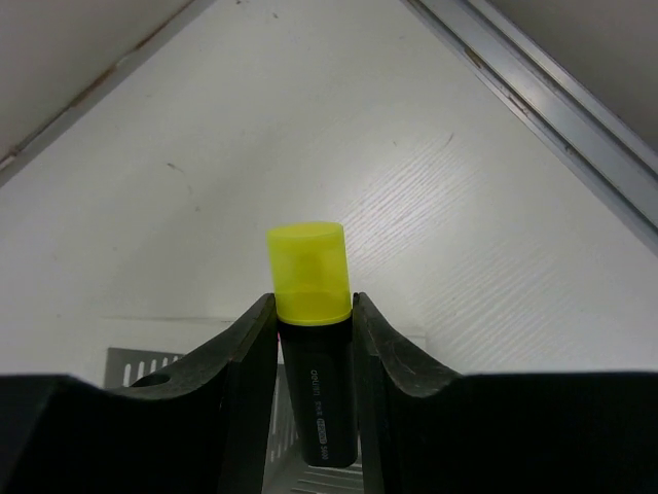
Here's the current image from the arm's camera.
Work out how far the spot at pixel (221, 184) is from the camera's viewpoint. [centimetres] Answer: It's roughly 36.9cm from the lens.
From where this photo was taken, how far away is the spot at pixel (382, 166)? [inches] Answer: The depth is 13.3in.
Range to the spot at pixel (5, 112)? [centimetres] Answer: Roughly 40.7cm from the viewpoint.
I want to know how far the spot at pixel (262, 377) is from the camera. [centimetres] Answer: 9.7cm or so.
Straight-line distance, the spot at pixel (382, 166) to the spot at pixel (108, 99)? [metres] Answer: Best guess: 0.294m.
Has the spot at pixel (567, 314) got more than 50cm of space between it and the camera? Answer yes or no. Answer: no
